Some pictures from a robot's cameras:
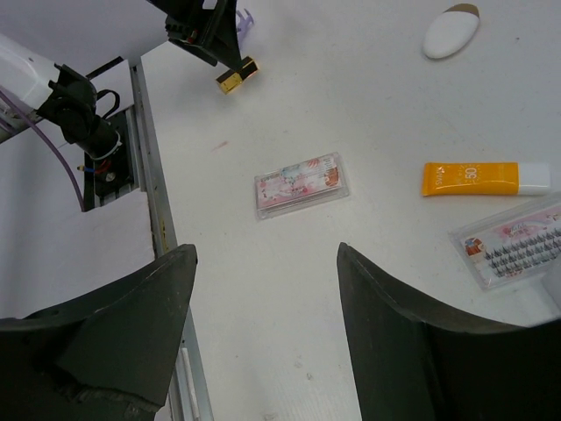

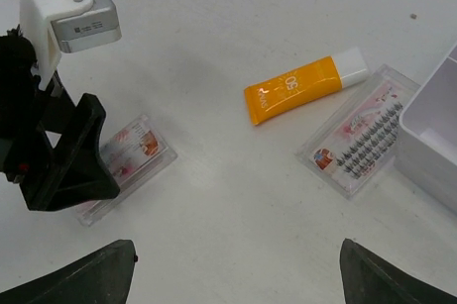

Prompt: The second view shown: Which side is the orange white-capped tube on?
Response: right

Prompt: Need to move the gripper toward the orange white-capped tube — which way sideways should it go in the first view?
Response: right

